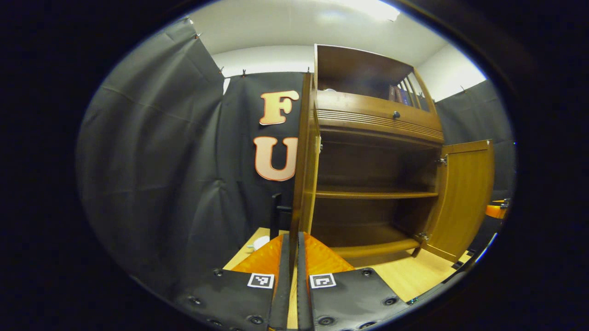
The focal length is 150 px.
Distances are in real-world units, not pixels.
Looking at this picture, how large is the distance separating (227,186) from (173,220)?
18.31 inches

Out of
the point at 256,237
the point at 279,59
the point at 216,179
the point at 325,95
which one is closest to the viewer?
the point at 325,95

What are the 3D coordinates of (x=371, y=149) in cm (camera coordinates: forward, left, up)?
(72.5, -43.0, 12.2)

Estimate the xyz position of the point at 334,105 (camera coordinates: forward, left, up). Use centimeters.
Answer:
(42.3, -13.3, 23.4)

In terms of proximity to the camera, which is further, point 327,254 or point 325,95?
point 325,95

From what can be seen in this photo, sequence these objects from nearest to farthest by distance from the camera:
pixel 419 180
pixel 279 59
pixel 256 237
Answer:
pixel 419 180, pixel 256 237, pixel 279 59

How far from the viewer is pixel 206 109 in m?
0.767

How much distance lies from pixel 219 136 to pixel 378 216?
1.193 meters

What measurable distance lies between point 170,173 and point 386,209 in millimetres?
1212

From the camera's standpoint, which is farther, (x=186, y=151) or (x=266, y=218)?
(x=266, y=218)

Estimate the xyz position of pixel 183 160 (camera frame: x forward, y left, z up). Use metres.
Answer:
(0.628, 0.592, 0.055)

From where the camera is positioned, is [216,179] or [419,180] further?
[216,179]

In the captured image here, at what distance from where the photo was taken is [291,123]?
3.051ft

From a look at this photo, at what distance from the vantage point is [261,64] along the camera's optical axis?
39.29 inches

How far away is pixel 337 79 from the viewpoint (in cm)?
75.5

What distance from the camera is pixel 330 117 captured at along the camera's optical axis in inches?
16.60

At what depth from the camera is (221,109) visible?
0.926 m

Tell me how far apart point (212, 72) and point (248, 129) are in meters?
0.611

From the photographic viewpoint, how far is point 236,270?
6.7 cm

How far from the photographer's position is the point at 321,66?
655 mm

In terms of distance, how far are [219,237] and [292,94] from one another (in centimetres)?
124.6

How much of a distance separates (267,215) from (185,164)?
67.6 centimetres

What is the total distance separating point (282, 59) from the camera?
0.997 m
